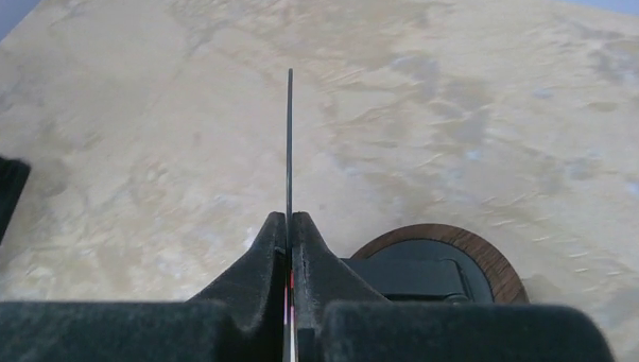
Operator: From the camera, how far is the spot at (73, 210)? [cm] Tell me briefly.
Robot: Looking through the camera, the spot at (73, 210) is about 30.6 cm away.
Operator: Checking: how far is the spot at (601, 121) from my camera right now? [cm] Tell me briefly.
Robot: The distance from the camera to the spot at (601, 121) is 24.9 cm.
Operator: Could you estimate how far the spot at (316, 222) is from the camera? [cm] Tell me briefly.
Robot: Looking through the camera, the spot at (316, 222) is about 26.1 cm away.
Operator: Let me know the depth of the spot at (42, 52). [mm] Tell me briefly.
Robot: Relative to the camera, the spot at (42, 52) sits at a depth of 402 mm.
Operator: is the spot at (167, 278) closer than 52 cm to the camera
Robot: yes
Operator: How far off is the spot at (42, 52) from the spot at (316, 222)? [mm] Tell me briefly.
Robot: The distance separating the spot at (316, 222) and the spot at (42, 52) is roughly 320 mm.
